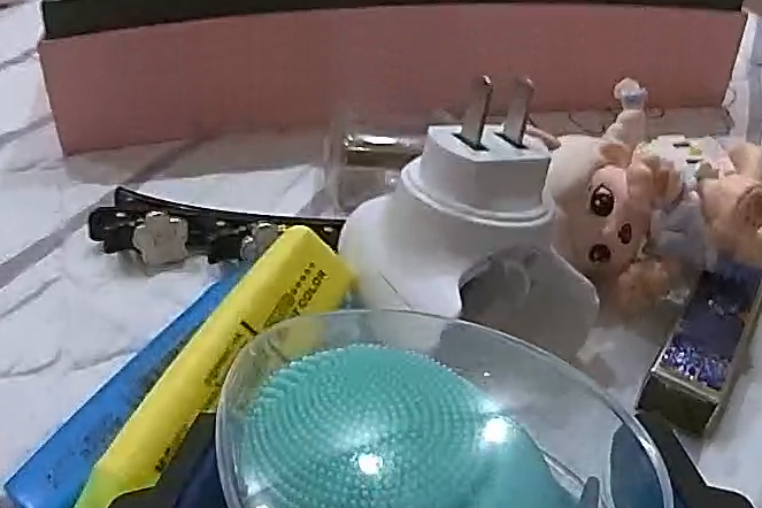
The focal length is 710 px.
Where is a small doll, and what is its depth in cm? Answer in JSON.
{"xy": [647, 213], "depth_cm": 18.0}
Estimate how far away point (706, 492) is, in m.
0.09
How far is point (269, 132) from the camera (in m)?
0.25
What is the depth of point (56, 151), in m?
0.23
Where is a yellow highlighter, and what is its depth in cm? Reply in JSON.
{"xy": [297, 275], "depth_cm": 15.1}
